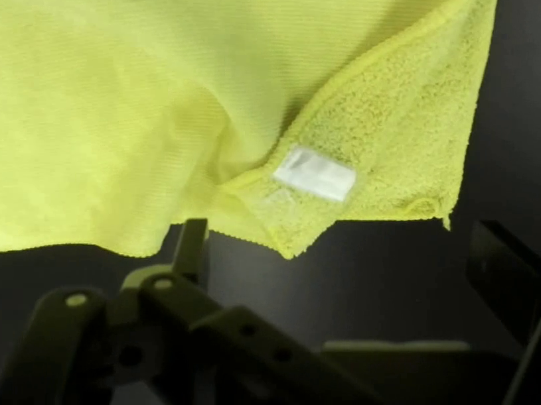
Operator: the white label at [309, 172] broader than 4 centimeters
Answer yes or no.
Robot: No
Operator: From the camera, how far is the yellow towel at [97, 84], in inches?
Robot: About 8.5 inches
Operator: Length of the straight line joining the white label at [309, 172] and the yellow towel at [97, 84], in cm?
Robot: About 10.2 centimeters
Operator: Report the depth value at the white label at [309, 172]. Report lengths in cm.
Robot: About 21.4 centimeters
